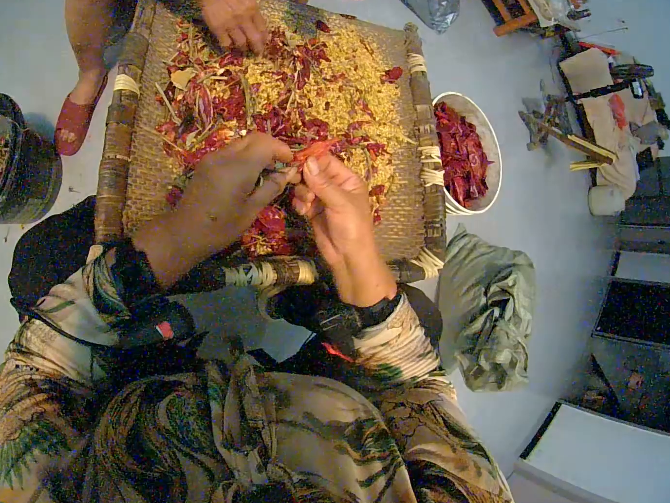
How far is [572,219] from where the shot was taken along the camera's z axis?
178.1 cm

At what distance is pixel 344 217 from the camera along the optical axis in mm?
295

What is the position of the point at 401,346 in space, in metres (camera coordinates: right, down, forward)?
(0.080, 0.114, 0.340)

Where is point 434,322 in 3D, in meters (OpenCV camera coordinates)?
(0.152, 0.108, 0.434)

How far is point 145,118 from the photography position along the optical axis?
33.1cm

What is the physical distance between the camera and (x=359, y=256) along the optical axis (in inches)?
12.40

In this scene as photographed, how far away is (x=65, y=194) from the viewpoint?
487 millimetres

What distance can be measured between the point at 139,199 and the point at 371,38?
1.893 feet

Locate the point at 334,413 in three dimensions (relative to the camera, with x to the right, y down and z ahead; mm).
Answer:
(1, 142, 236)

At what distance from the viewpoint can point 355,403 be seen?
0.254 m

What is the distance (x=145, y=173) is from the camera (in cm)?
34.5

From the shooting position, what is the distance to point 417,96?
1.764ft

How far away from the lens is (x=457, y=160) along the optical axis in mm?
618
